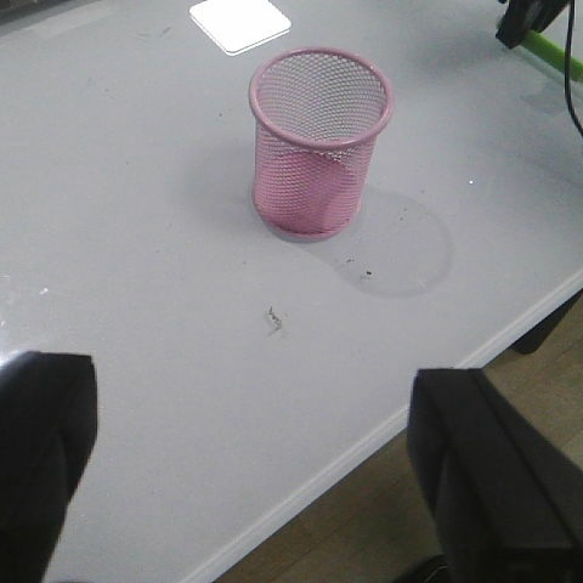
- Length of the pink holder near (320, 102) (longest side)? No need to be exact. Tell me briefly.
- Roughly 127 mm.
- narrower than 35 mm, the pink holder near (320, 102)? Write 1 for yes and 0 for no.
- 0
